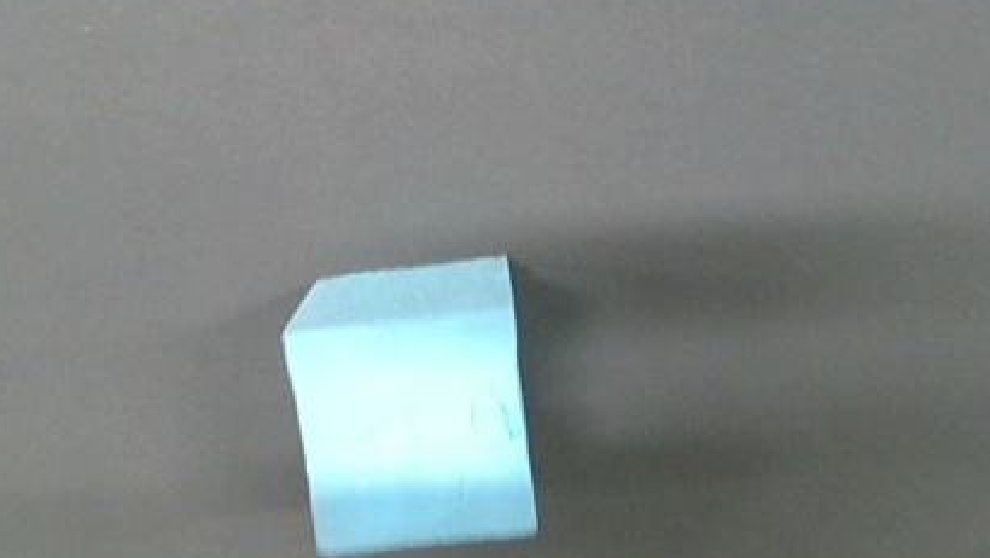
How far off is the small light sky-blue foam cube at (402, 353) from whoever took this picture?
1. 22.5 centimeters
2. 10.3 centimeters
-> 1
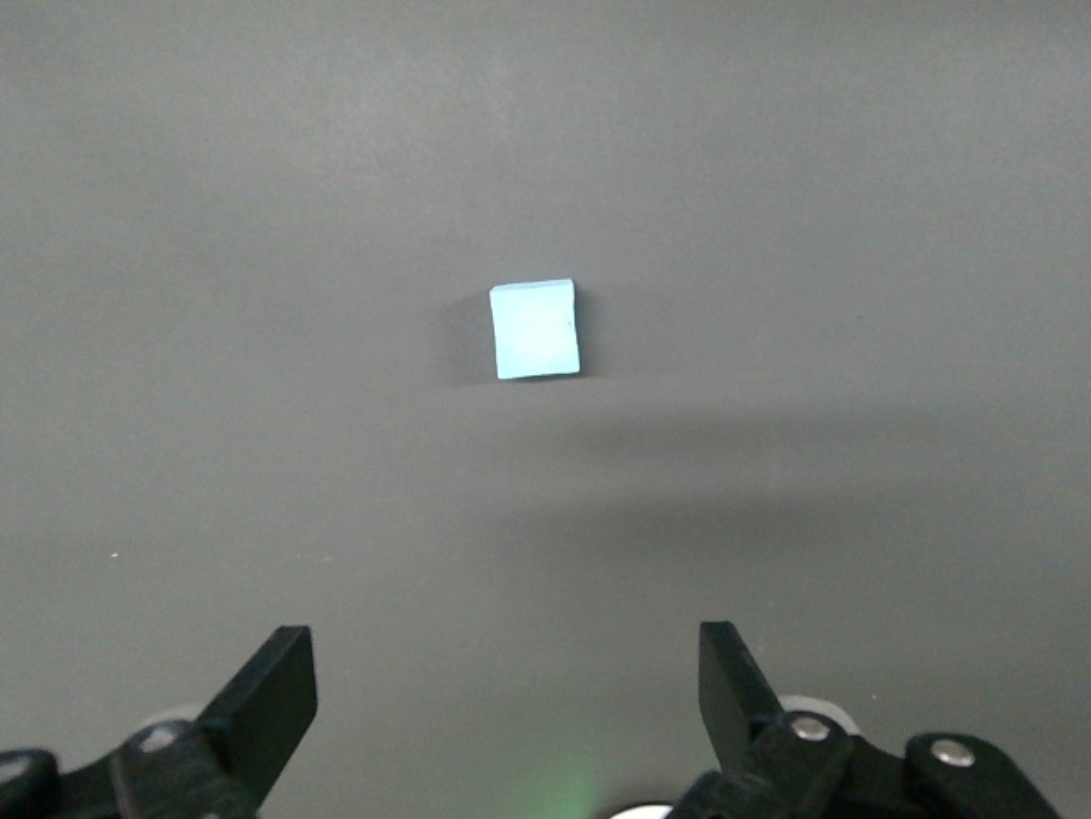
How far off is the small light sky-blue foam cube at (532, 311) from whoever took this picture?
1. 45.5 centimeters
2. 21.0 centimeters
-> 1
